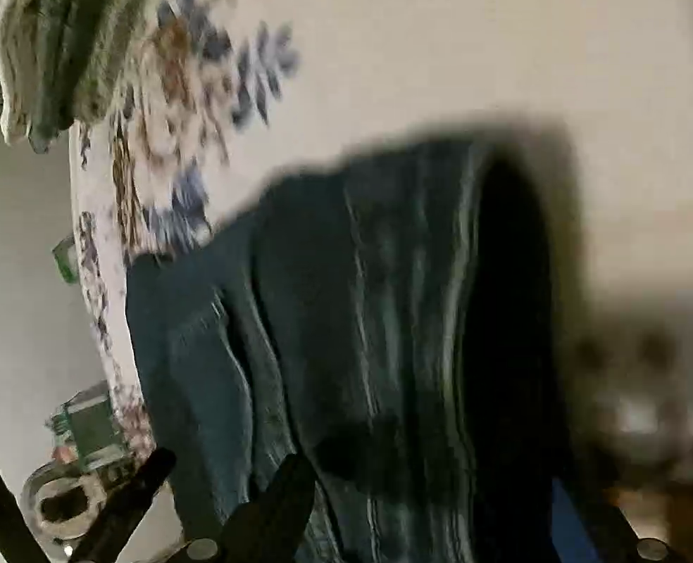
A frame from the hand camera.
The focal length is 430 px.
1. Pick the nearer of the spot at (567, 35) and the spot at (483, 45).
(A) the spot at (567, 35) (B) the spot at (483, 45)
(A)
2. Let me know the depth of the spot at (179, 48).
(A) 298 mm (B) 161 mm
(A)
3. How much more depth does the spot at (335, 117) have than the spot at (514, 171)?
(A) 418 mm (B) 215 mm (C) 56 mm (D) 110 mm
(C)
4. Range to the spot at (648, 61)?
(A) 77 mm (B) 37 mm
(A)
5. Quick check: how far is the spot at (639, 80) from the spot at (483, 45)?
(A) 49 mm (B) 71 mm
(A)
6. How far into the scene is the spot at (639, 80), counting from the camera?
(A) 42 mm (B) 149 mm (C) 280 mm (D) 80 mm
(D)
